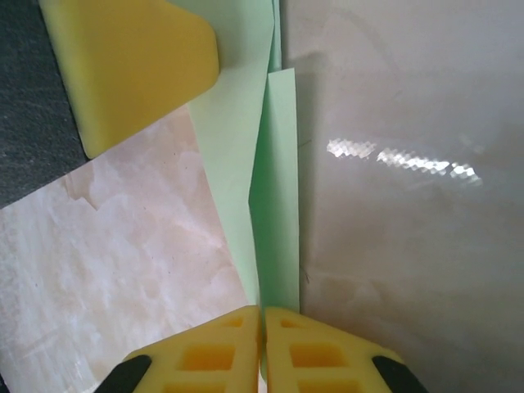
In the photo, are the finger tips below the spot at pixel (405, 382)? No.
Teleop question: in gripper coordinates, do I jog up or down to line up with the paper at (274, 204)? Shift up.
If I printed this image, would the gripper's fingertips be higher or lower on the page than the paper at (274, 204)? In the image, the gripper's fingertips appear lower than the paper at (274, 204).
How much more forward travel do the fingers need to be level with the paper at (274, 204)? Something like 1.2 centimeters.
